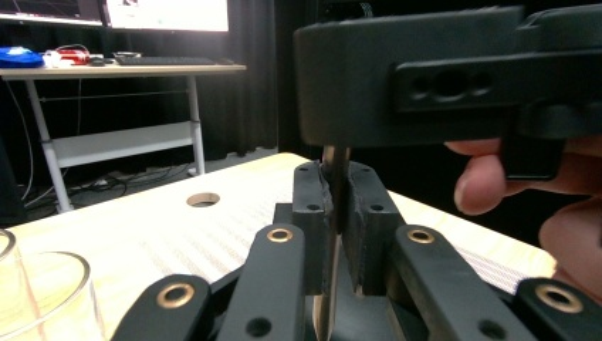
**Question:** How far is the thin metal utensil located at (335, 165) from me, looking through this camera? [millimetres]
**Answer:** Estimated at 95 millimetres.

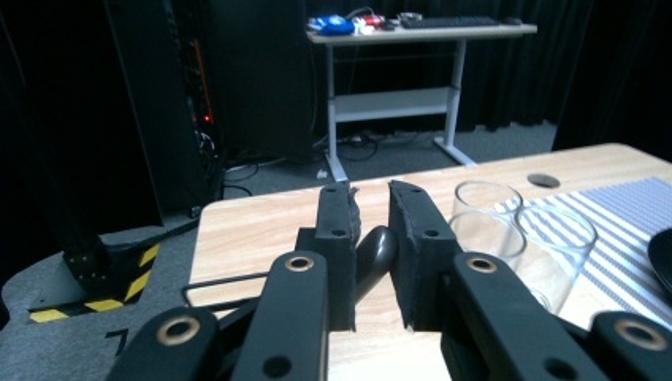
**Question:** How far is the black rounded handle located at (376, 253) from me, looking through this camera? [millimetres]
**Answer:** Estimated at 93 millimetres.

